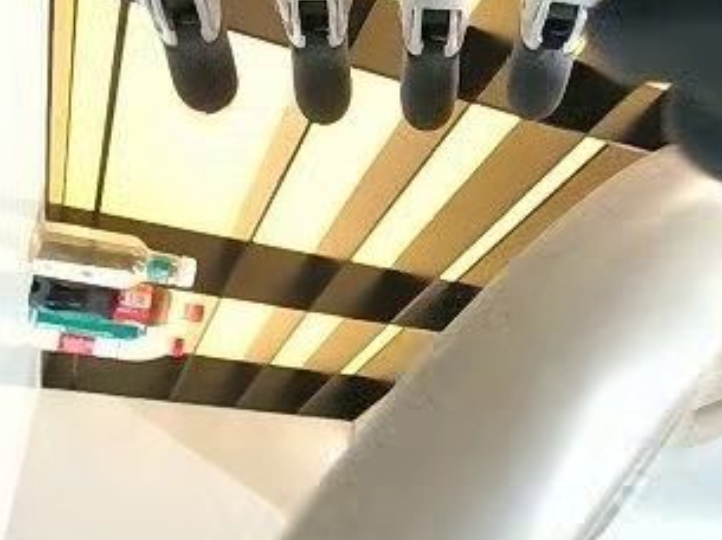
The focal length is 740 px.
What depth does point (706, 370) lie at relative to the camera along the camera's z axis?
151 millimetres

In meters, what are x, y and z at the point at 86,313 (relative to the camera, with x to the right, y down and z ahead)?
(-0.331, 0.053, 0.900)

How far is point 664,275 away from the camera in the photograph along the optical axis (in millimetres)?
144

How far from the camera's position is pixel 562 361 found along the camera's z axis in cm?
13.7

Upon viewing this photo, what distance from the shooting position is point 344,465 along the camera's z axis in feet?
0.482

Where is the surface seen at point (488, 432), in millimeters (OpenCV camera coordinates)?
(23, 30, 134)

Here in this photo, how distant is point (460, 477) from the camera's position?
0.132 meters

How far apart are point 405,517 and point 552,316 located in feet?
0.154

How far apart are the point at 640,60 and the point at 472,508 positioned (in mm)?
83

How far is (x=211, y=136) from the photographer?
3.144ft

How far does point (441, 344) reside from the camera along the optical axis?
155mm

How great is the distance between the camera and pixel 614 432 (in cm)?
13.6

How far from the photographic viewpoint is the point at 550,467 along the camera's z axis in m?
0.132

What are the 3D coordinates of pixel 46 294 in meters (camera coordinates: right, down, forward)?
(-0.372, 0.030, 0.883)
